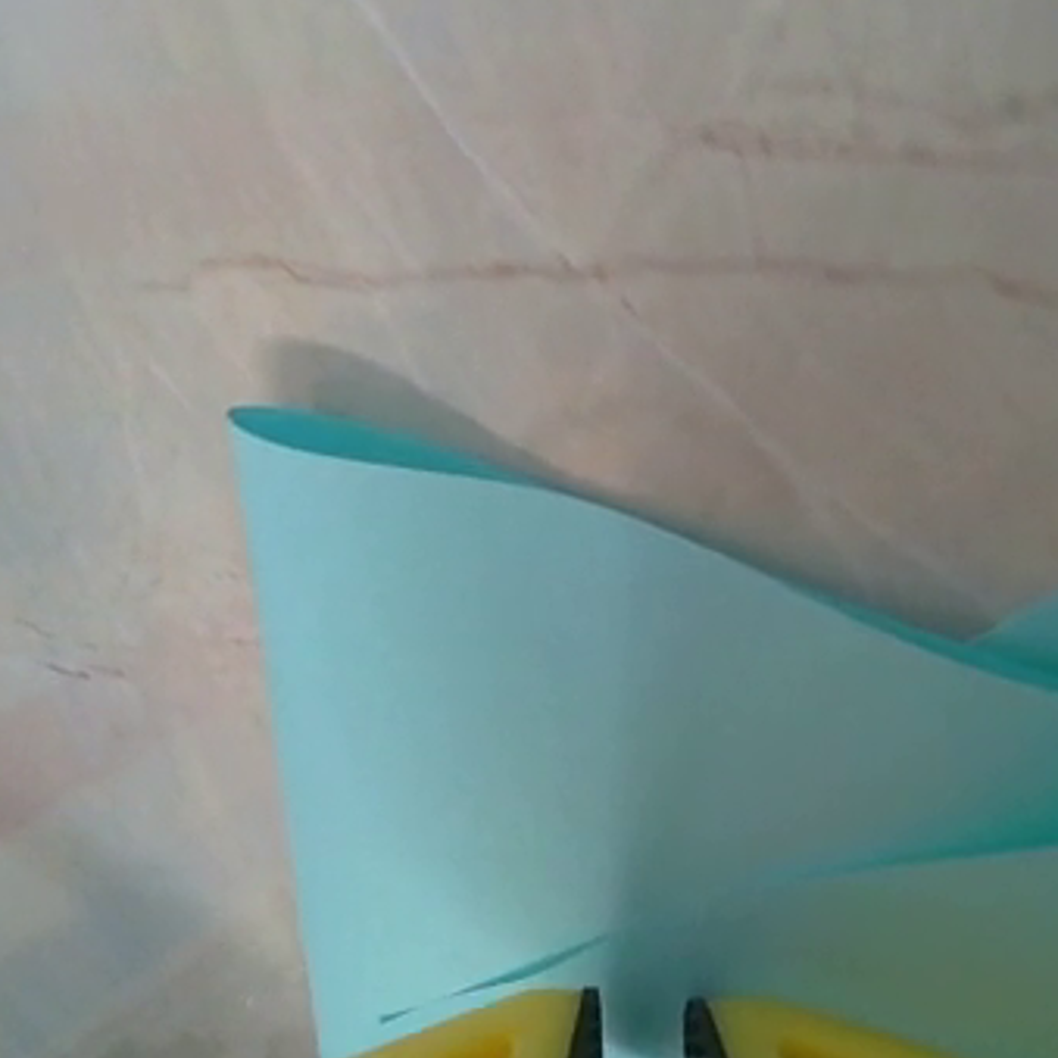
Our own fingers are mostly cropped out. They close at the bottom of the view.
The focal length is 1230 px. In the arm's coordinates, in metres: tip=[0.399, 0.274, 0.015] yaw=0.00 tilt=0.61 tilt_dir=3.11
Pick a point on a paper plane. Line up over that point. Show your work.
Paper plane: at (897, 803)
Spot straight below the gripper: (673, 1025)
Gap right in the image ≈ 0.017 m
Gap up in the image ≈ 0.028 m
Image right, in the arm's axes = (cos(yaw), sin(yaw)) = (cos(0.00), sin(0.00)) = (1.000, 0.000)
Image up, in the arm's axes = (-sin(yaw), cos(yaw)) = (0.000, 1.000)
Move = gap right · image right + gap up · image up = 0.017 · (1.000, 0.000) + 0.028 · (0.000, 1.000) = (0.017, 0.028) m
Goal = tip + move = (0.399, 0.274) + (0.017, 0.028) = (0.416, 0.302) m
Length of the move = √(0.017² + 0.028²) = 0.033 m
Already lined up (within 0.02 m)? 0.033 ≥ 0.02, so no
